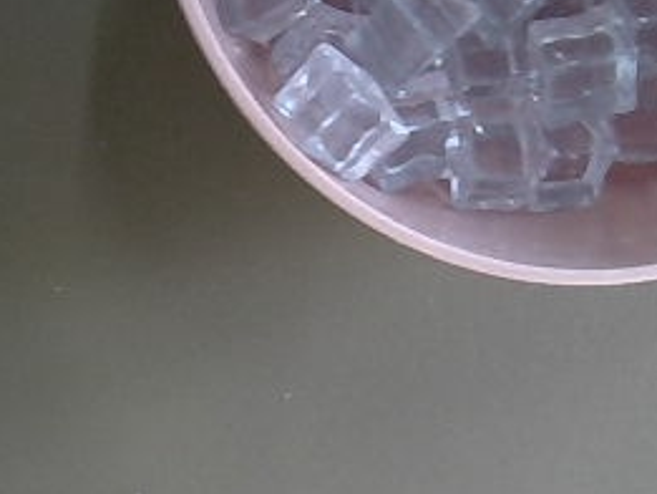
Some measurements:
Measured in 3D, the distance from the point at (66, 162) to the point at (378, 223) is 121 mm.
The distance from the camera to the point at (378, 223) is 257 mm.
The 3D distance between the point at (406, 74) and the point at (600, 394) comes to 132 mm.
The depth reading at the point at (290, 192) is 349 mm.
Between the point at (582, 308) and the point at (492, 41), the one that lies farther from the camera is the point at (582, 308).
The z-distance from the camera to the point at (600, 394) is 368 mm.
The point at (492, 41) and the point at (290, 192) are 80 mm apart.
